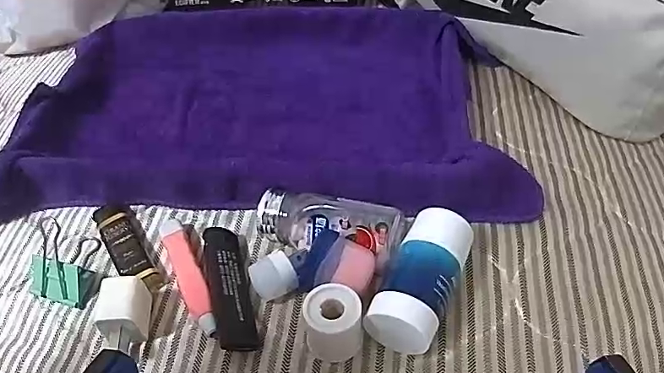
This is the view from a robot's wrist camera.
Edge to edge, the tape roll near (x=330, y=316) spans 28 mm.
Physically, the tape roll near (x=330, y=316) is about 40 mm in length.
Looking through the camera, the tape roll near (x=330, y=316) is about 256 mm away.
